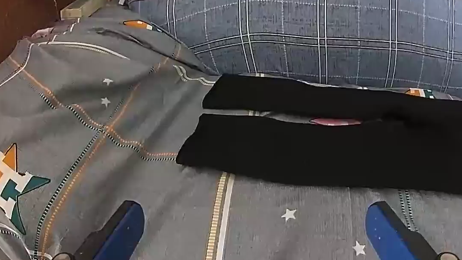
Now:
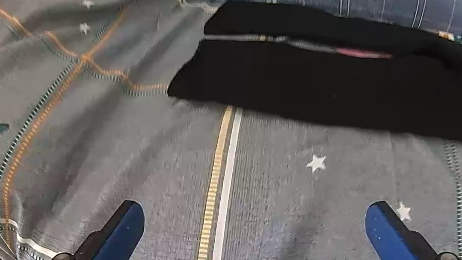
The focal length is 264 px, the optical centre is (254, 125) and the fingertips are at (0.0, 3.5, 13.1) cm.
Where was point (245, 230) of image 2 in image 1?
out of view
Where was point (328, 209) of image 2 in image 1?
[298, 247]
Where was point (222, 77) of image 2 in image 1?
[218, 149]
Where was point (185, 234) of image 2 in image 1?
out of view
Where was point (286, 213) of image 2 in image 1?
[266, 250]
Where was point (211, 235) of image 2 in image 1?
out of view
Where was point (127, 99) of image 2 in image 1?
[143, 164]
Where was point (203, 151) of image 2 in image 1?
[204, 207]
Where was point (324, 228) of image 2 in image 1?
out of view
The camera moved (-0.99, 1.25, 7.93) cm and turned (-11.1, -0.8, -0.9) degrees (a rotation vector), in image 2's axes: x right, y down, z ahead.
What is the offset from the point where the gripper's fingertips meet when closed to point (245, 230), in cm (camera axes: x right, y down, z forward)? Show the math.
Match in image 1: out of view, so can't triangulate
Estimated depth ≈ 18.6 cm
Right of the camera ≈ -0.7 cm
Down from the camera ≈ 7.8 cm
From the fingertips = (right, down, depth) - fingertips = (-0.7, 7.8, 18.6) - (0.0, 3.5, 13.1) = (-0.7, 4.3, 5.5) cm
Would the fingertips close on that exact spot? no
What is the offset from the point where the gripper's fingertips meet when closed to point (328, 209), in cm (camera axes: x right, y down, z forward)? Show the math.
Match in image 1: (298, 247)
Lens distortion: large, but it has little effect on this depth
Corrected for the turn = (298, 247) rotated by (11.1, 0.8, 0.9) degrees = (297, 190)
Parallax in x = 297 - 328 = -31 px
Pixels from centre = 297 - 254 = 43 px
Depth = (focal length × move right - pixels from centre × move ahead) / parallax = (264 × (-0.99) - 43 × 7.93) / (-31) = (-261.36 - 340.99) / (-31) = -602.35 / (-31) = 19.4 cm
Right of the camera ≈ 5.8 cm
Down from the camera ≈ 6.5 cm
From the fingertips = (right, down, depth) - fingertips = (5.8, 6.5, 19.4) - (0.0, 3.5, 13.1) = (5.8, 3.0, 6.3) cm
Would the fingertips close on that exact spot? no
